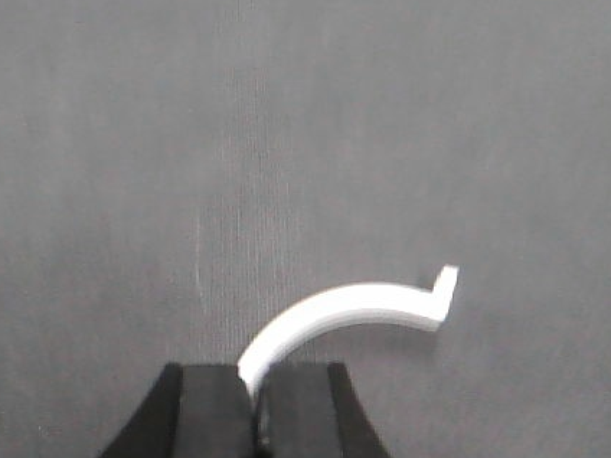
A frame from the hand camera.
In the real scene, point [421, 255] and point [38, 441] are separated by 22.9 centimetres, point to point.
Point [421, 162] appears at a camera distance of 45.0 centimetres.
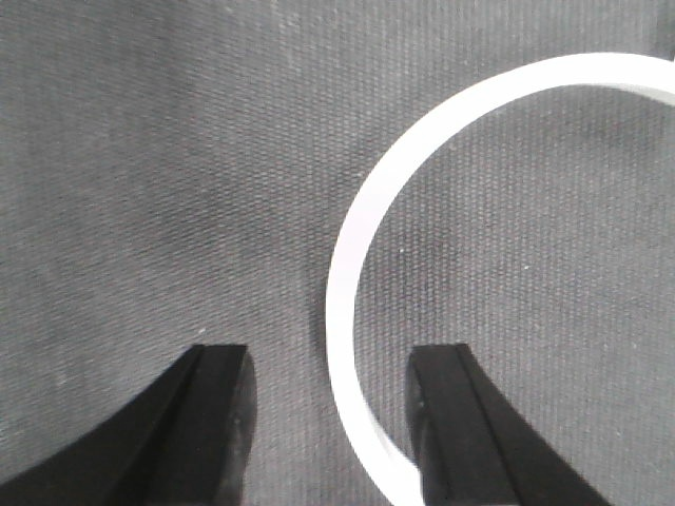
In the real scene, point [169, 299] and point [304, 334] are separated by 4.5 centimetres, point to point.
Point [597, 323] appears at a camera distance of 17.3 centimetres.
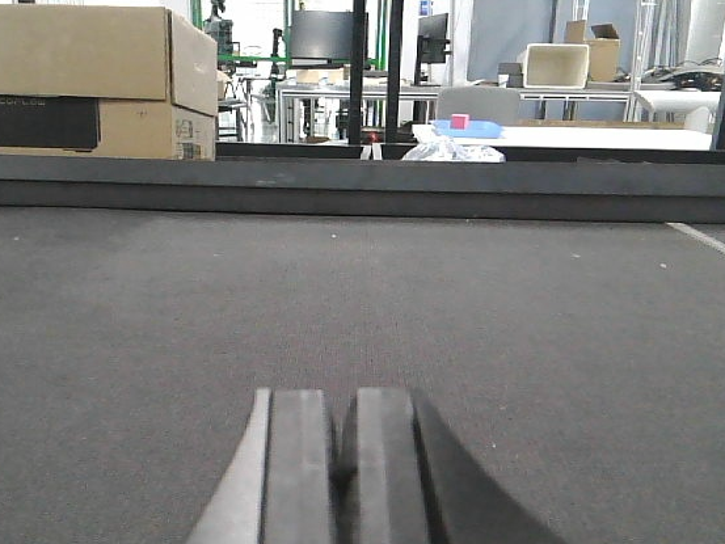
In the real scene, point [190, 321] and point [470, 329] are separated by 25.0 centimetres, point to point.
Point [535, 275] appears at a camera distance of 71.8 centimetres.
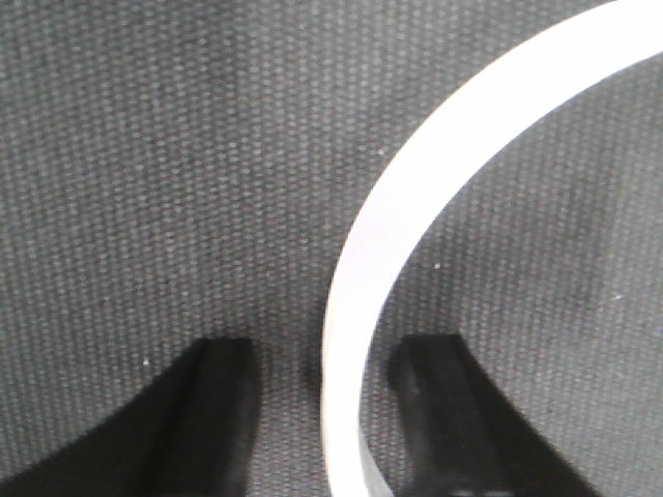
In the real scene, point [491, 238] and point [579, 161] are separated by 2.2 centimetres, point to point.
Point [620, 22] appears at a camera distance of 8.6 centimetres.
